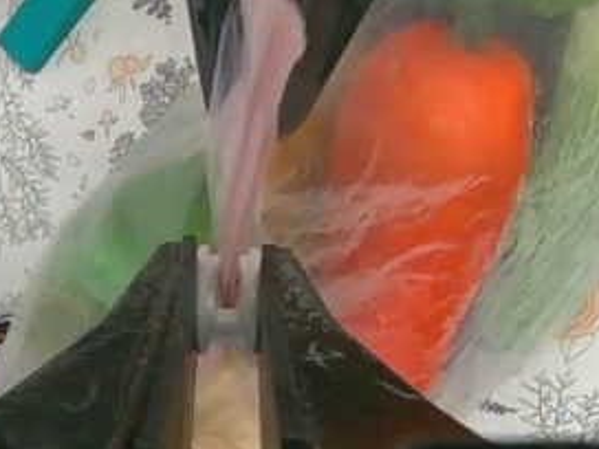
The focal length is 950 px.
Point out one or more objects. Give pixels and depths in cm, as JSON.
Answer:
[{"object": "zipper", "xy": [245, 106], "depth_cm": 11.7}]

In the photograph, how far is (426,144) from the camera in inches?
7.32

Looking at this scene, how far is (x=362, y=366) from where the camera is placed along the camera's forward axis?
0.098m

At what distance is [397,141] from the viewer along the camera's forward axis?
185 millimetres

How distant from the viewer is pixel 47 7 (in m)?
0.453

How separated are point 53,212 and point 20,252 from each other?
0.098 ft

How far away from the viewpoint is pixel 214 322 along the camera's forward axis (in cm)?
13.5

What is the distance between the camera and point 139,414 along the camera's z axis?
3.30 inches

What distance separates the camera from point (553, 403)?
1.367 feet

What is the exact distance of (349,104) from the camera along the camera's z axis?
0.184 m

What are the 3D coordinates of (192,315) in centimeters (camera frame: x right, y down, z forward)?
(-1.4, 1.1, 12.2)

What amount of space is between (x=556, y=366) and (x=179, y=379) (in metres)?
0.337

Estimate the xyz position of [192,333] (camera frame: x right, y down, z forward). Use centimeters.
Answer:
(-1.4, 1.4, 12.0)

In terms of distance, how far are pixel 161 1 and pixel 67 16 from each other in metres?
0.049
